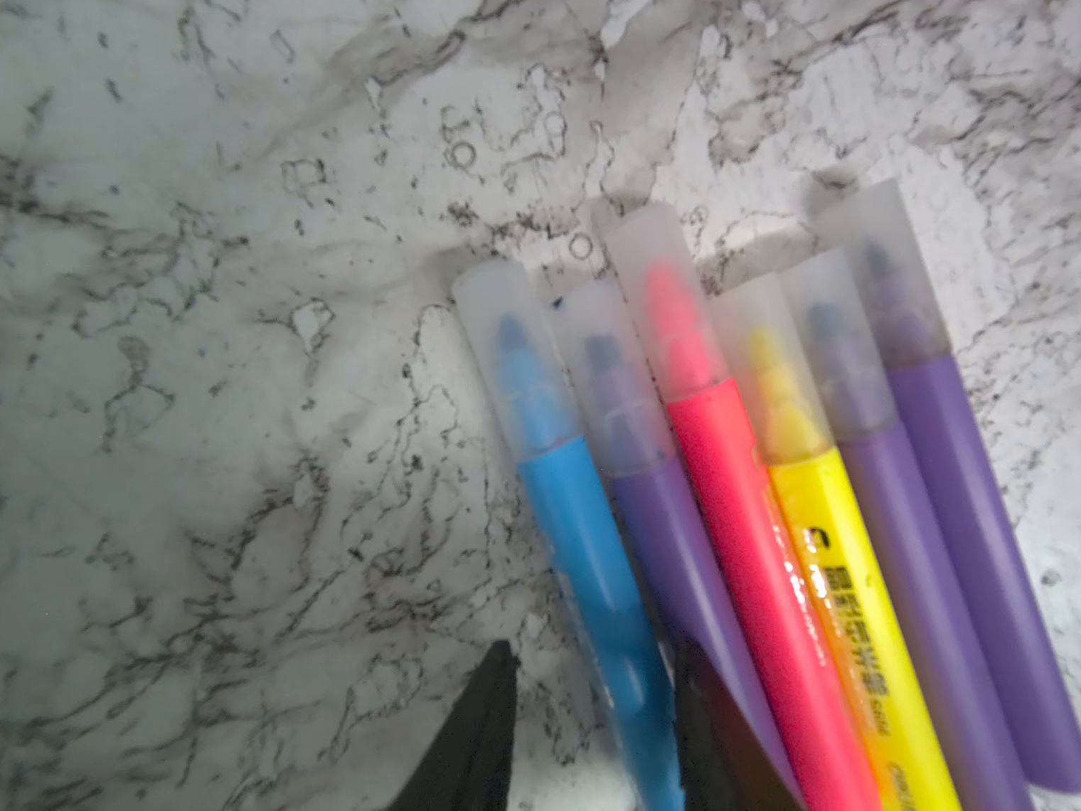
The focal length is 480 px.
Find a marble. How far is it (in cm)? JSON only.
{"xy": [220, 554], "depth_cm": 9.9}
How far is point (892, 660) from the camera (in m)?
0.099
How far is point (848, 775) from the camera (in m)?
0.099
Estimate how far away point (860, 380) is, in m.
0.101
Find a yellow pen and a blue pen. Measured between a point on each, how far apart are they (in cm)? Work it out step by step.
Yellow pen: at (813, 486), depth ≈ 9.8 cm
Blue pen: at (562, 462), depth ≈ 9.4 cm
Gap across the image ≈ 5.1 cm
Depth gap = 9.8 - 9.4 = 0.4 cm
Total distance = sqrt(gap across the image^2 + depth gap^2) = sqrt(5.1^2 + 0.4^2) = 5.1 cm
